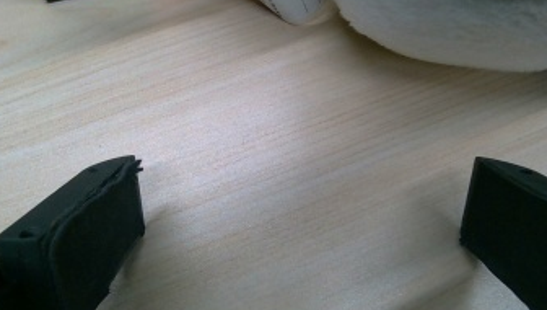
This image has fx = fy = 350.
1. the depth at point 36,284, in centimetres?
5.7 centimetres
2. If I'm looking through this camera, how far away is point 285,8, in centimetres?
12.9 centimetres
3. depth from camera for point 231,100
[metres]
0.120 metres
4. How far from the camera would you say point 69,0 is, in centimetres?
14.1 centimetres
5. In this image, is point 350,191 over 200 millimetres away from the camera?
no
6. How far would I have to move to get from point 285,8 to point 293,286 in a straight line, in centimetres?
9.5 centimetres
